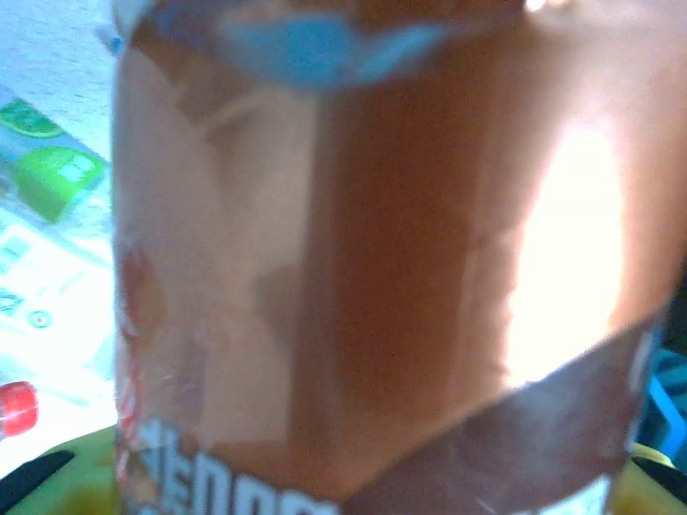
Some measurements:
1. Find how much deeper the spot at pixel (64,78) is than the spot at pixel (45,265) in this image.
Approximately 13.8 cm.
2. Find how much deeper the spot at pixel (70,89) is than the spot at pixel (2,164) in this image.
Approximately 11.8 cm.
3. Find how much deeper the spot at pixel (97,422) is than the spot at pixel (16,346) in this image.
Approximately 5.2 cm.
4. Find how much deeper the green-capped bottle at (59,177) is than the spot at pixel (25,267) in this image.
Approximately 4.1 cm.
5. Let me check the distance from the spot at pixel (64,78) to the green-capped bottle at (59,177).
Approximately 17.2 cm.
